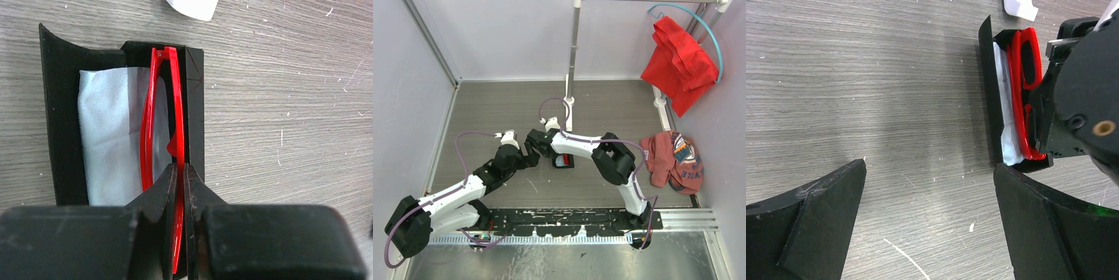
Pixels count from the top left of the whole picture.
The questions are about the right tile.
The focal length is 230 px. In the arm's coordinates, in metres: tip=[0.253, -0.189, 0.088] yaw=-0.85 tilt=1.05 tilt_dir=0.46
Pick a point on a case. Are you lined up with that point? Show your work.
Case: at (990, 99)
Spot straight below the gripper: (896, 166)
Gap right in the picture ≈ 0.097 m
Gap up in the picture ≈ 0.074 m
Picture right, in the arm's axes = (cos(yaw), sin(yaw)) = (cos(-0.85), sin(-0.85)) = (0.660, -0.751)
Picture up, in the arm's axes = (-sin(yaw), cos(yaw)) = (0.751, 0.660)
Move = gap right × picture right + gap up × picture up = 0.097 × (0.660, -0.751) + 0.074 × (0.751, 0.660) = (0.120, -0.024) m
Goal = tip + move = (0.253, -0.189) + (0.120, -0.024) = (0.373, -0.213) m
Distance to move = √(0.120² + (-0.024)²) = 0.122 m
Lined up (within 0.02 m)? 0.122 ≥ 0.02, so no
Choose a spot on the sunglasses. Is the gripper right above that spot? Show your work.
Sunglasses: at (1015, 87)
Spot straight below the gripper: (896, 166)
Gap right in the picture ≈ 0.124 m
Gap up in the picture ≈ 0.088 m
Picture right, in the arm's axes = (cos(yaw), sin(yaw)) = (cos(-0.85), sin(-0.85)) = (0.660, -0.751)
Picture up, in the arm's axes = (-sin(yaw), cos(yaw)) = (0.751, 0.660)
Move = gap right × picture right + gap up × picture up = 0.124 × (0.660, -0.751) + 0.088 × (0.751, 0.660) = (0.148, -0.035) m
Goal = tip + move = (0.253, -0.189) + (0.148, -0.035) = (0.401, -0.224) m
Distance to move = √(0.148² + (-0.035)²) = 0.152 m
Lined up (within 0.02 m)? 0.152 ≥ 0.02, so no
